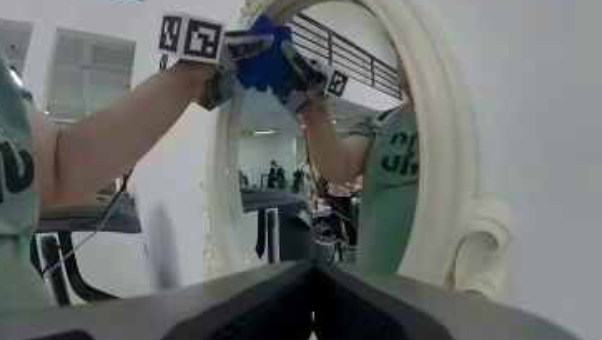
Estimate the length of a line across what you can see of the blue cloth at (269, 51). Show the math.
Real size ≈ 12.9 cm
Edge pixels: (256, 88), (279, 25)
Size in the image = √((279 - 256)² + (88 - 25)²) = 67 px
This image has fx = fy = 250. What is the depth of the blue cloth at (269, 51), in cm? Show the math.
Depth = focal length × real size / size in the image = 250 × 12.9 / 67 = 48.1 cm
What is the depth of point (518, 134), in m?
0.201
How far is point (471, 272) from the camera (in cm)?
19.8
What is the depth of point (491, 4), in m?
0.212
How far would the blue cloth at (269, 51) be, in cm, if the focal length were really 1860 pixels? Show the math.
Depth = focal length × real size / size in the image = 1860 × 12.9 / 67 = 358.1 cm
